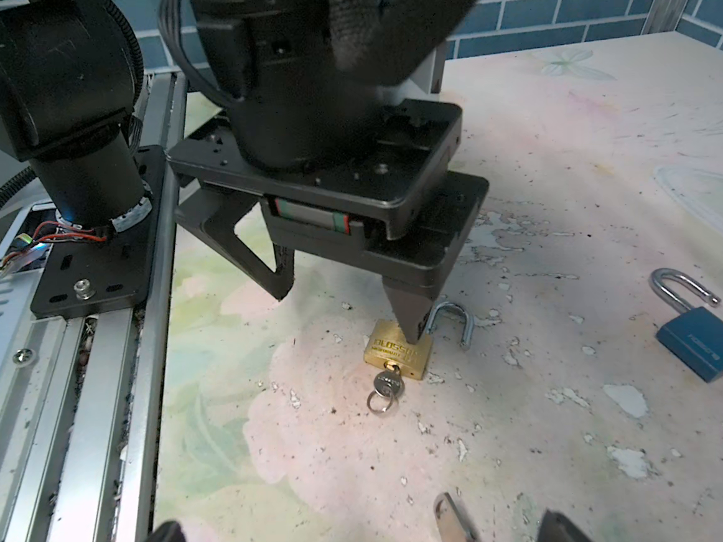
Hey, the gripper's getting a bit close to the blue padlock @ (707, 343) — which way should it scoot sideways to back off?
left

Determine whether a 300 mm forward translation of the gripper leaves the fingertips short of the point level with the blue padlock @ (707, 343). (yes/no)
no

